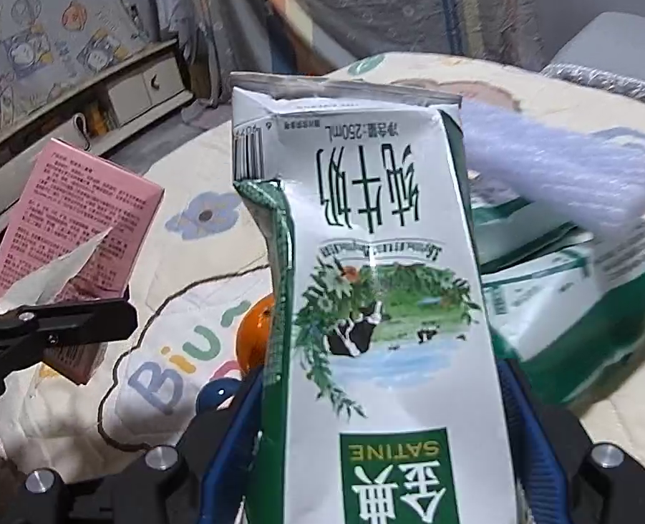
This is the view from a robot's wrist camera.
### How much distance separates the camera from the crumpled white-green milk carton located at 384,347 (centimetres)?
10.0cm from the camera.

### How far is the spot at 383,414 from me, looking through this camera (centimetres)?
The depth is 9.2cm.

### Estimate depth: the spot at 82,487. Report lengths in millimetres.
Estimated at 75mm.

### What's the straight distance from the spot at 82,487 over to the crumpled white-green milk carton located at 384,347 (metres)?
I get 0.077m.

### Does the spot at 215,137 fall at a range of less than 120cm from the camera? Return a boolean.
true

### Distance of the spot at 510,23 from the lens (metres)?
Looks like 1.241m.

